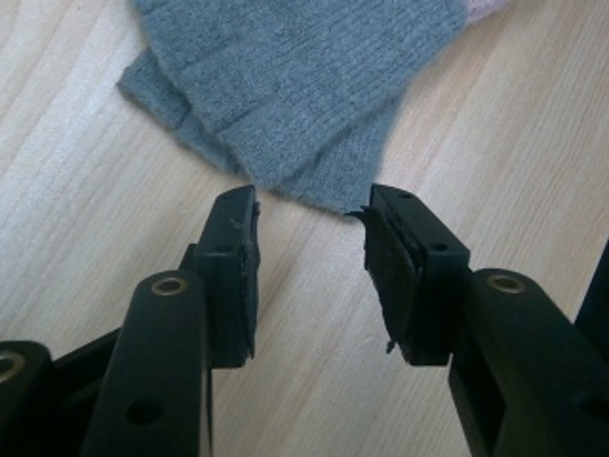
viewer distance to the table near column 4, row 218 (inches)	5.0
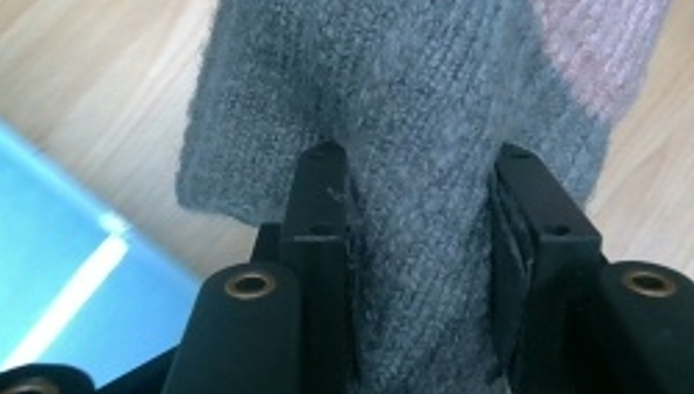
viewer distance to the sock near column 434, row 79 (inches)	3.6
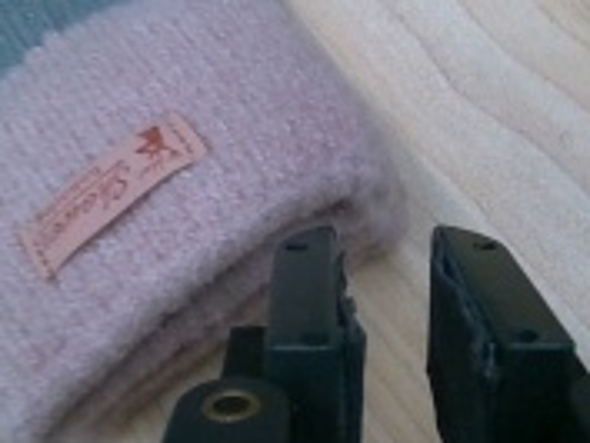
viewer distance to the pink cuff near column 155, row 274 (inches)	4.7
